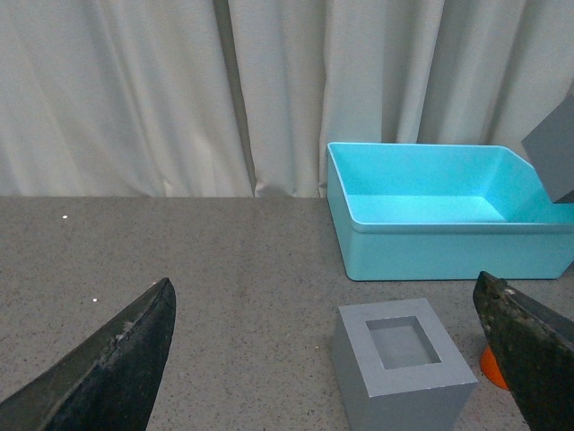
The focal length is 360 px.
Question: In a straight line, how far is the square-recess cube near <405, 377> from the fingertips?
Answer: About 22.4 centimeters.

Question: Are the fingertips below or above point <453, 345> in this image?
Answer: Above.

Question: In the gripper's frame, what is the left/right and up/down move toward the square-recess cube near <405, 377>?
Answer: Right 8.4 centimeters, then down 18.0 centimeters.

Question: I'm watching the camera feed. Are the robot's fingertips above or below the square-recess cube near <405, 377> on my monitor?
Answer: Above.

